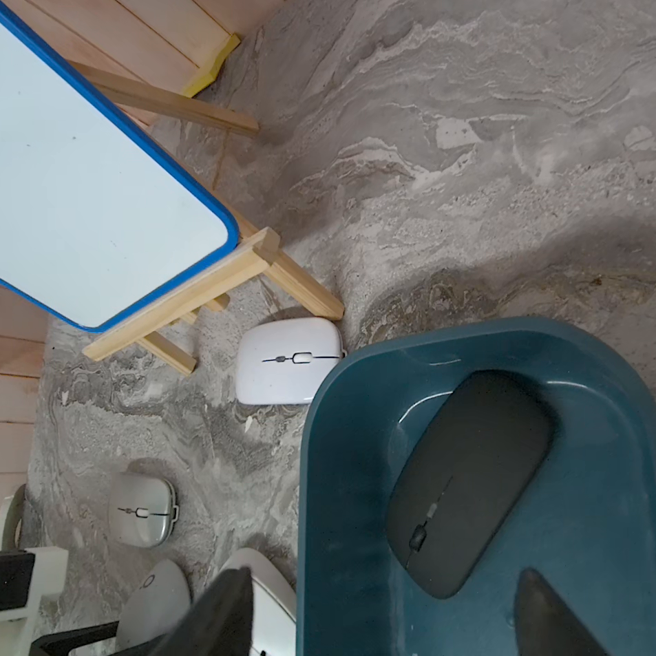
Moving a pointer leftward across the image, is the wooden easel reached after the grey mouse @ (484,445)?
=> yes
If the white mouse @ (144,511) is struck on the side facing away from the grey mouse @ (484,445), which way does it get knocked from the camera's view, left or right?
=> right
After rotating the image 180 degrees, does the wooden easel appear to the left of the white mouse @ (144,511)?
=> yes
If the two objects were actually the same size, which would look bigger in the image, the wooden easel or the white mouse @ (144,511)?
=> the wooden easel
